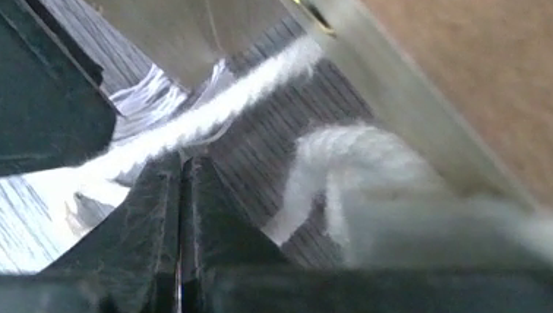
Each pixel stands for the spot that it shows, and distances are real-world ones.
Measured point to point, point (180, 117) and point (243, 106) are 0.6 inches apart.
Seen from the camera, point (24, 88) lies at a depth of 4.0 inches.
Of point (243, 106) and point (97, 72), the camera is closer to point (97, 72).
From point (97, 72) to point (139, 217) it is 1.3 inches.
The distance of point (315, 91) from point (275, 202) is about 1.1 inches.
